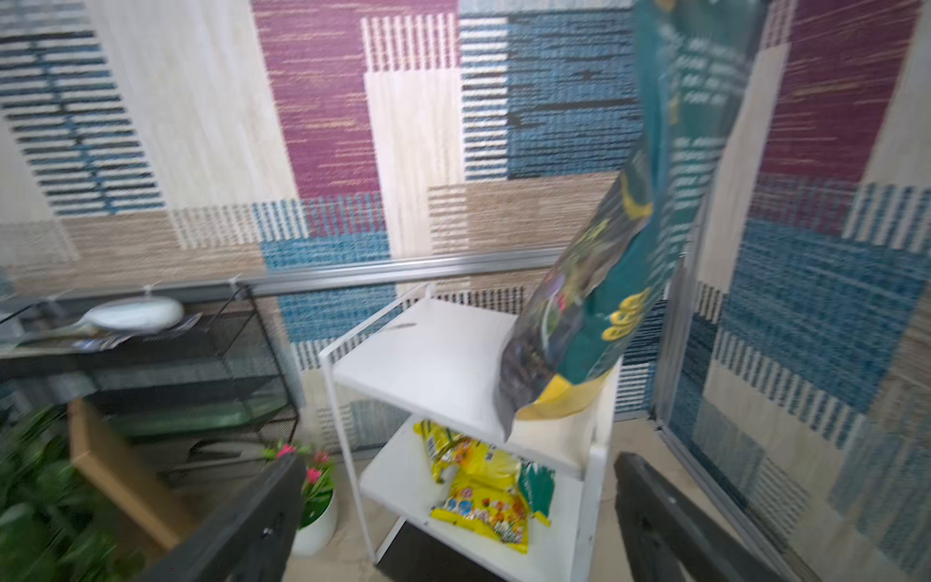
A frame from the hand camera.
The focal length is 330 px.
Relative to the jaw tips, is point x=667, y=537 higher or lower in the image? lower
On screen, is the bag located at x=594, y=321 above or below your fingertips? above
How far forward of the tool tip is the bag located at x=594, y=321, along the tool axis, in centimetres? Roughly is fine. 10 cm
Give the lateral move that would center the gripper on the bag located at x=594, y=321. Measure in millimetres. right by 77 mm
